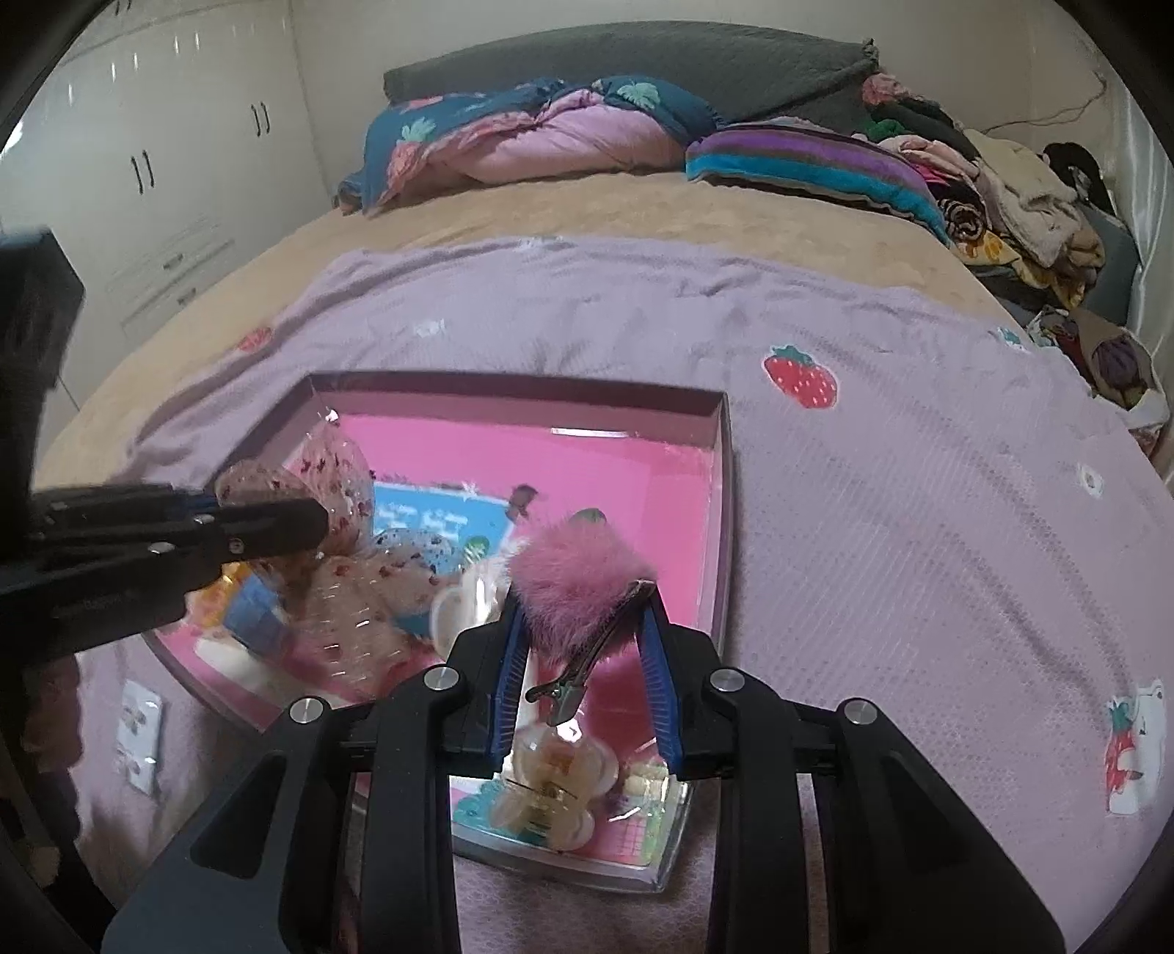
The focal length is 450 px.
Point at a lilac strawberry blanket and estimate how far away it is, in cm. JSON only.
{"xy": [955, 534], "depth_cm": 18.0}
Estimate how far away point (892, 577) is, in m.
0.173
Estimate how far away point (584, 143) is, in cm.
89.6
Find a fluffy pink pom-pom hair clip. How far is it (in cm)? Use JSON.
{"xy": [580, 584], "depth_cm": 10.2}
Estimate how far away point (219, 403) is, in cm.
32.7
